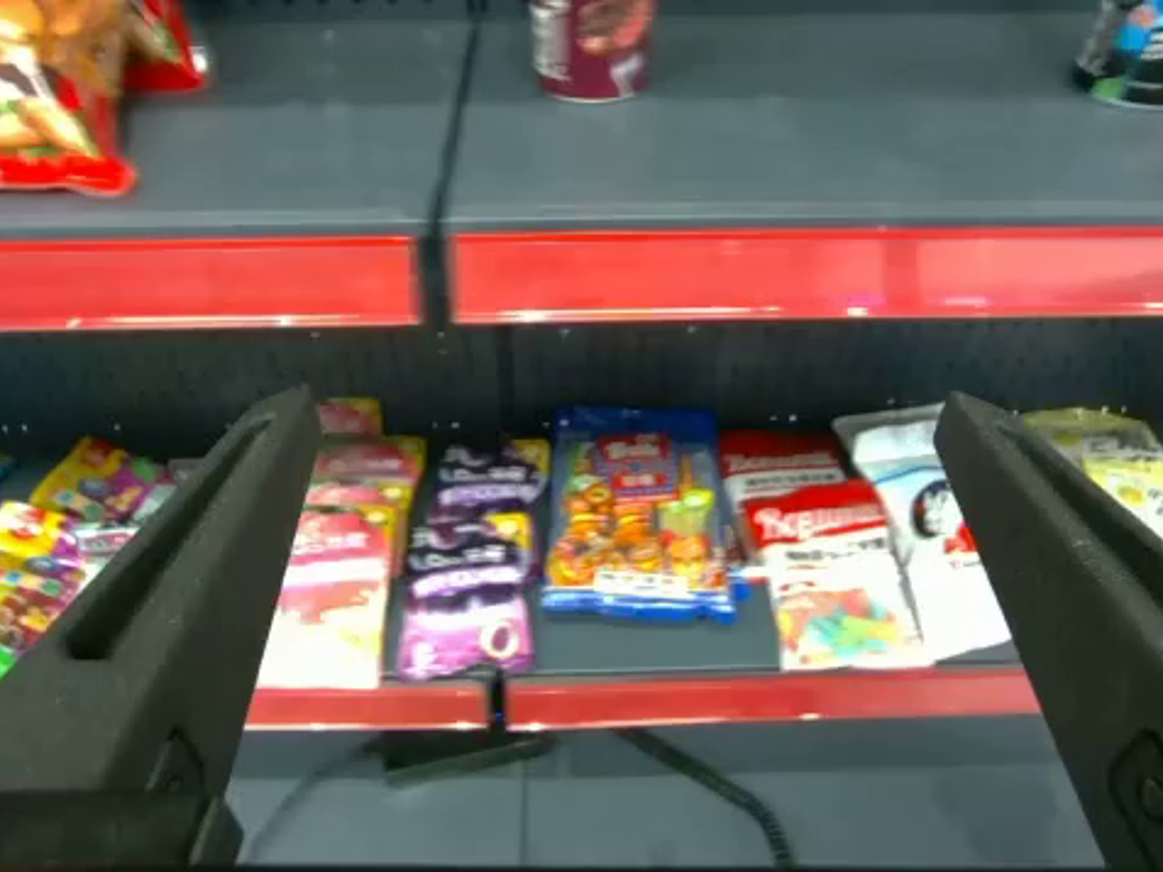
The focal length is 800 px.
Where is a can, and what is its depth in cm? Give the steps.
Position in the image: (582, 72)
Edges: (533, 51), (648, 51)
Apparent size = 648 - 533 = 115 px
Real size ≈ 6.5 cm
Distance from the camera = focal length × real size / apparent size = 800 × 6.5 / 115 = 45.2 cm
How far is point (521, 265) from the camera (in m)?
0.355
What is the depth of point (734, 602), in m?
0.690
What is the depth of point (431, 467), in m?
0.791
